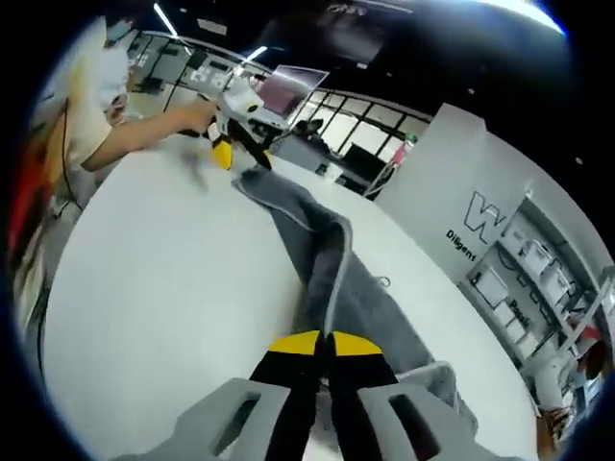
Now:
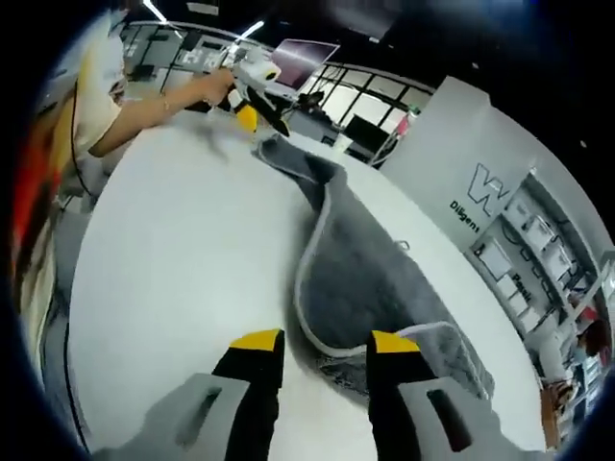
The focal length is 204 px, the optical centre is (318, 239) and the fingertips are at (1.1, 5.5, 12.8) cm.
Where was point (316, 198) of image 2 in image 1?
[291, 232]
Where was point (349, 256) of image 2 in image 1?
[329, 298]
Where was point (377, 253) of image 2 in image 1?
[353, 292]
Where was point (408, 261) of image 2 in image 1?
[387, 299]
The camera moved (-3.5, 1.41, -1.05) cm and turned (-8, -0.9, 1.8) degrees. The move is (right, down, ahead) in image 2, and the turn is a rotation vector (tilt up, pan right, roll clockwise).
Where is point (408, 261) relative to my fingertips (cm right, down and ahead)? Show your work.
Match in image 1: (387, 299)
Lens distortion: too large to triangulate
Depth: about 33.4 cm
Right of the camera: about 16.0 cm
Down from the camera: about 3.9 cm
From the fingertips = (right, down, depth) - fingertips = (16.0, 3.9, 33.4) - (1.1, 5.5, 12.8) = (14.9, -1.6, 20.6) cm
If I closed now, would that point be between the fingertips? no
